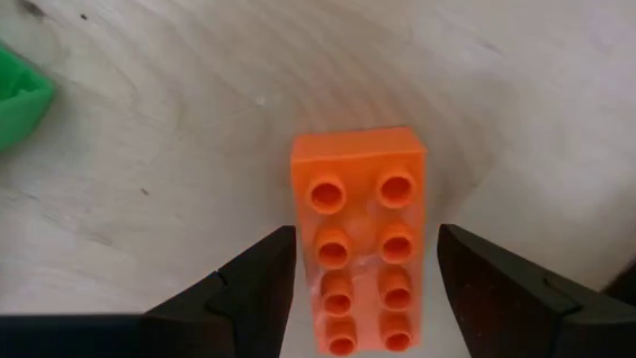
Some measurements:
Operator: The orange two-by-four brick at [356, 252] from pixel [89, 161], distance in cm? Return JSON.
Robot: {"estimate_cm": 8.1}
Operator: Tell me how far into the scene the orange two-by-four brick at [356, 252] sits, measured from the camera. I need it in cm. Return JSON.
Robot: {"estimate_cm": 9.8}
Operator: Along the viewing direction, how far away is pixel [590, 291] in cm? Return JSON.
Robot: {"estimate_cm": 6.3}
